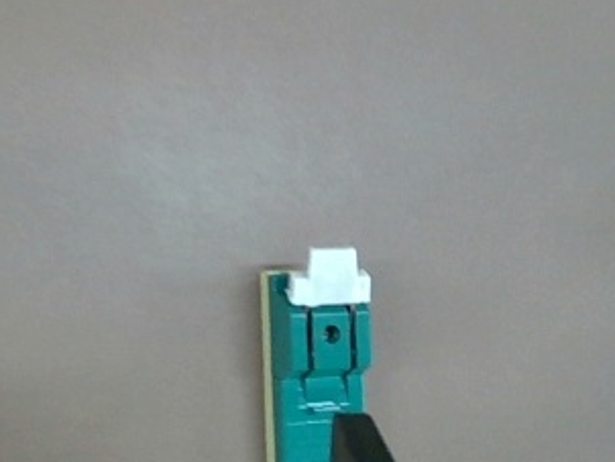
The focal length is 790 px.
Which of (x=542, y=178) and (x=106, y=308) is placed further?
(x=542, y=178)

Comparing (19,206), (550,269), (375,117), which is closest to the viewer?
(19,206)

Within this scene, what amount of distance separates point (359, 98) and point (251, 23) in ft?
0.240

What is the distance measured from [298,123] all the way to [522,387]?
194mm

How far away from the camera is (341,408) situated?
403mm

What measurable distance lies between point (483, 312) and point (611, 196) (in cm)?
10.7

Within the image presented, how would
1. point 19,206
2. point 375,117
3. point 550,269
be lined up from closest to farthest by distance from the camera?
point 19,206
point 375,117
point 550,269

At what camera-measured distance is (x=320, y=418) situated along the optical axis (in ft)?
1.315

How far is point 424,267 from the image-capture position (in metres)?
0.455

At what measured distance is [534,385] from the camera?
1.554 feet

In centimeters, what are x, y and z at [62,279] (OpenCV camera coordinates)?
(-12.5, 2.5, 39.1)

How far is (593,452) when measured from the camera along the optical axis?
0.484 m

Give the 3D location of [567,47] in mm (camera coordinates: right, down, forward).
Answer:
(151, -109, 488)

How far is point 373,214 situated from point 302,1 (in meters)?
0.125

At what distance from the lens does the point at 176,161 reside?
0.412m

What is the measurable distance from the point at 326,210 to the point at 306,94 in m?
0.065

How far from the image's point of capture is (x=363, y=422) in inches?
5.92

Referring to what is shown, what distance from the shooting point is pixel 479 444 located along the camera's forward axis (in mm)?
462

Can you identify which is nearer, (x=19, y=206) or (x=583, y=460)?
(x=19, y=206)

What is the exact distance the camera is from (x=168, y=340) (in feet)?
1.339

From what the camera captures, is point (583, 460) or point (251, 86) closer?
point (251, 86)

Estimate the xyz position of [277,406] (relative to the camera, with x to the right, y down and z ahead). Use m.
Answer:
(-0.016, 0.087, 0.402)

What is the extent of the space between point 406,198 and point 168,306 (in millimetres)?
146
